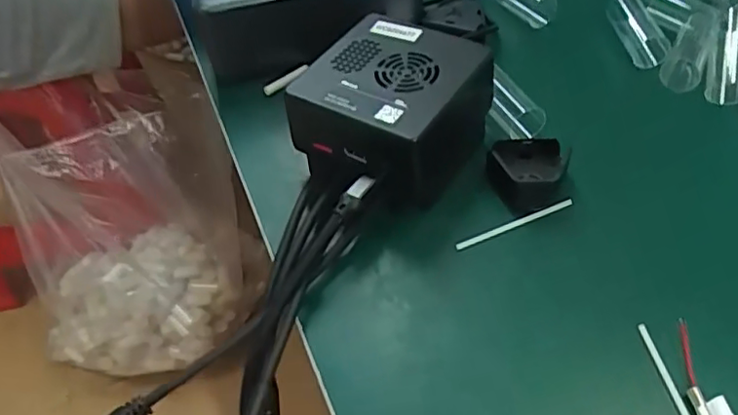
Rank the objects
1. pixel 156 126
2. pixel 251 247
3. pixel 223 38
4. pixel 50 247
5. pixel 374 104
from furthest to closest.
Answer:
pixel 251 247 > pixel 50 247 > pixel 156 126 > pixel 223 38 > pixel 374 104

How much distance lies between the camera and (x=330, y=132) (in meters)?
0.281

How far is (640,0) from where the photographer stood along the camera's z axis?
0.371 metres

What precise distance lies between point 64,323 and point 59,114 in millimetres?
335

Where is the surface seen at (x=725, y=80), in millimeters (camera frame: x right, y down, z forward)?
(194, -69, 323)

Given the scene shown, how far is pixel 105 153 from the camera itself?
78.4cm

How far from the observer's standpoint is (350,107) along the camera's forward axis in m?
0.271

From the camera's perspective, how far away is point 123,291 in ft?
3.202

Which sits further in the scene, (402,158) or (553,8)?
(553,8)

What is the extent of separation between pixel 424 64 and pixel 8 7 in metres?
0.684

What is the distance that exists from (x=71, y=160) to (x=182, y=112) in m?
0.237

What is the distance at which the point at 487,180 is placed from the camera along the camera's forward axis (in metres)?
0.293

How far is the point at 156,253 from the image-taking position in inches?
41.78

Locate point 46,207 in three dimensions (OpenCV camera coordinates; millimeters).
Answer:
(-430, -1, 844)

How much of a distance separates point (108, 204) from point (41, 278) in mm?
270

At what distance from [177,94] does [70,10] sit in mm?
205

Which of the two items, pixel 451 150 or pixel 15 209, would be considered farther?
pixel 15 209

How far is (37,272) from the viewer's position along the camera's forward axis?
0.973m

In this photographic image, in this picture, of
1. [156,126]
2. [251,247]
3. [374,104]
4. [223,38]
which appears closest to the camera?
[374,104]

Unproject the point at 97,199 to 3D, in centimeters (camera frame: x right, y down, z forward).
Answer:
(-34.4, -1.1, 79.8)

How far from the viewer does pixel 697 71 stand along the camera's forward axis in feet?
1.085

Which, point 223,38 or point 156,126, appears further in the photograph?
point 156,126

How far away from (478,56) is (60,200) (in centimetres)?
70.0
